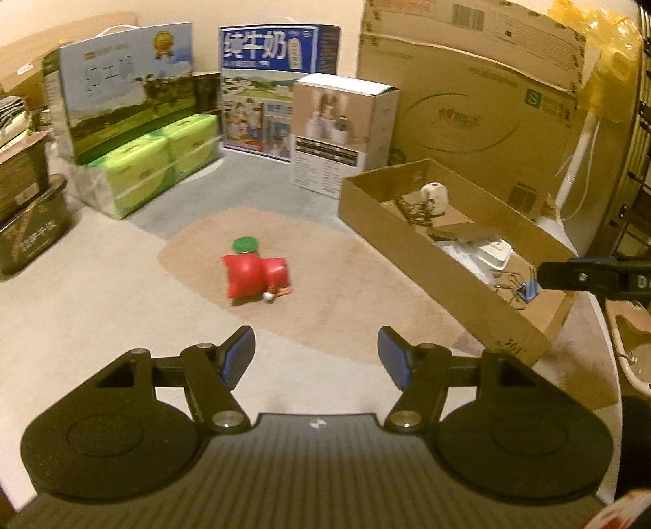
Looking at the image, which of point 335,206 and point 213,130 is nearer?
point 335,206

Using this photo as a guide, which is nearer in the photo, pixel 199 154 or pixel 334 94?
pixel 334 94

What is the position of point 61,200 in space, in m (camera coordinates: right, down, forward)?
(-0.421, -0.093, 0.358)

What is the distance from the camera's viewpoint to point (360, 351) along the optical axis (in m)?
0.285

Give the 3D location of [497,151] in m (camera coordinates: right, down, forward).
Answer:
(0.316, -0.184, 0.440)

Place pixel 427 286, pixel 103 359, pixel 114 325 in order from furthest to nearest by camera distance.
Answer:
pixel 427 286 > pixel 114 325 > pixel 103 359

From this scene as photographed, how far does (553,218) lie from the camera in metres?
0.527

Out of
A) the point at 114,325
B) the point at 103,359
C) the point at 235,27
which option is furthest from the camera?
the point at 235,27

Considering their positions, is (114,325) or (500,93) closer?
(114,325)

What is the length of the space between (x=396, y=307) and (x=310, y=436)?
290mm

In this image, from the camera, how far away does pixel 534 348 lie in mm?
235

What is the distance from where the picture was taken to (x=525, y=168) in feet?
1.413

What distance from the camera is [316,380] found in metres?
0.258

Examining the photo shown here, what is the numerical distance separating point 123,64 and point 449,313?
601 mm

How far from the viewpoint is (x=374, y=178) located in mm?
447

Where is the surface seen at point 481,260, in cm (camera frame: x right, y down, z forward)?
(22.9, 0.4, 37.8)

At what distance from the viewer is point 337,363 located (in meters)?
0.274

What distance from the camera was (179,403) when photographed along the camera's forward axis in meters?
0.223

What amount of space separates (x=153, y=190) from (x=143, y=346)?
0.297 metres

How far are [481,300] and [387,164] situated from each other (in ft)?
1.153

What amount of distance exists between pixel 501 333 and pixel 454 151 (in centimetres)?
34.7

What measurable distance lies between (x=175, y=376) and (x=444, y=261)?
0.951 feet

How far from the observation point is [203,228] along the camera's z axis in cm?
41.1
